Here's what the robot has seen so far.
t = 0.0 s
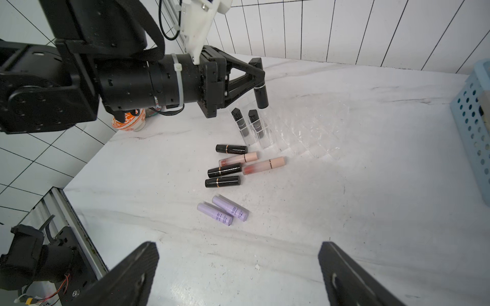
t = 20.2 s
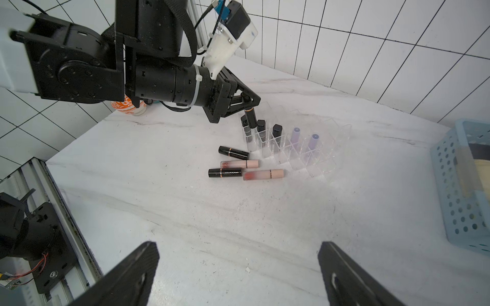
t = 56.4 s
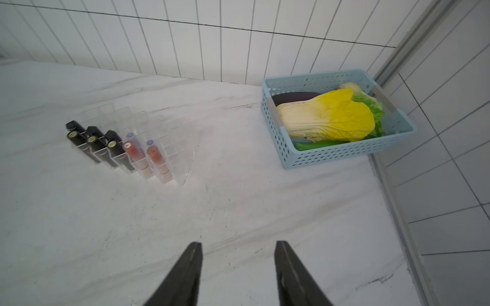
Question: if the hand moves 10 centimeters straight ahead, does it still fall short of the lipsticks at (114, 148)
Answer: yes

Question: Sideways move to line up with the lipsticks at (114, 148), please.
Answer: left by 22.7 centimeters

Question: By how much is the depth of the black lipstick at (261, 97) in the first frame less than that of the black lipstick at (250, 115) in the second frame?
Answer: 6.9 centimeters

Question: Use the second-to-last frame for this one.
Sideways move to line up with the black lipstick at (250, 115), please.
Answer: right by 2.3 centimeters

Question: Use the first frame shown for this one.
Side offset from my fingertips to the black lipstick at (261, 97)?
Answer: right by 3.6 centimeters

